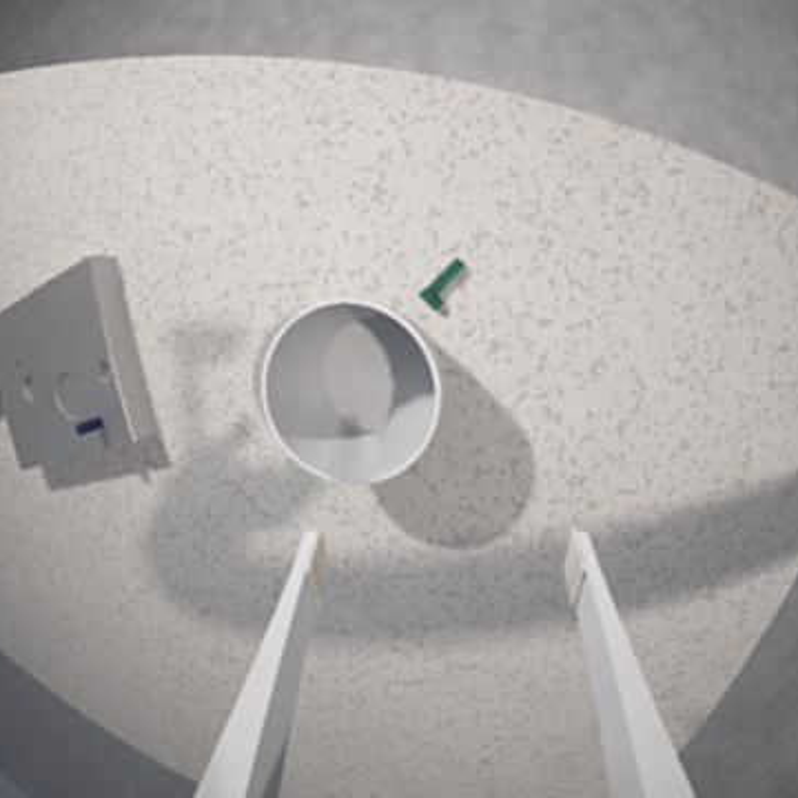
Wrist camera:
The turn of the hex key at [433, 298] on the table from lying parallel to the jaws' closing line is 46 deg.
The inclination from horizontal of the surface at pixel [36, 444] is 0 deg.
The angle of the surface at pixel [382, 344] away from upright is 90 deg.
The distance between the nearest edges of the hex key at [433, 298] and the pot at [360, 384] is 1.7cm.
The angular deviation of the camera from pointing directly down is 17 deg.
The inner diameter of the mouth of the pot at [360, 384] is 11.3cm.
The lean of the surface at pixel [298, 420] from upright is 7 deg.
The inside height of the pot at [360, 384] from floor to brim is 8.0cm.
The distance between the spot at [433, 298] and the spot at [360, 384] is 8.9cm.
